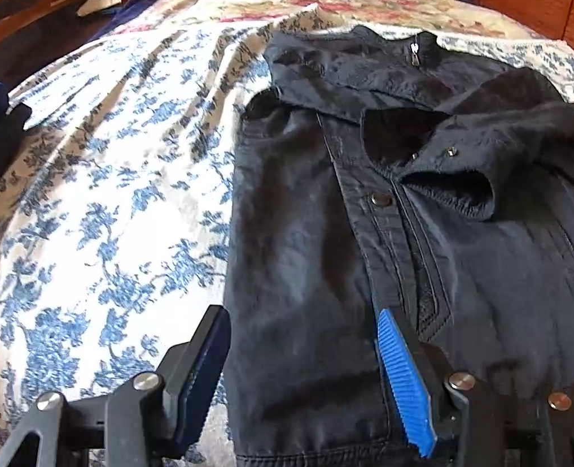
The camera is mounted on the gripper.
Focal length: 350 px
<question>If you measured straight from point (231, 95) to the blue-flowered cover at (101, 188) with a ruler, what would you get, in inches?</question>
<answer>8.0</answer>
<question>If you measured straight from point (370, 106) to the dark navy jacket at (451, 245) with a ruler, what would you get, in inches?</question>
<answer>8.4</answer>
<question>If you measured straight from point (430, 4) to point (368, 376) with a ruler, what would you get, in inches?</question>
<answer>54.9</answer>
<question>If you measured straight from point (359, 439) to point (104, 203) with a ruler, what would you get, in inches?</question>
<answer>9.6</answer>
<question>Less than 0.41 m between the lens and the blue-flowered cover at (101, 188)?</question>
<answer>Yes</answer>
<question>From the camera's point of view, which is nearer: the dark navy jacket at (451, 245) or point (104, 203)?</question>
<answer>dark navy jacket at (451, 245)</answer>
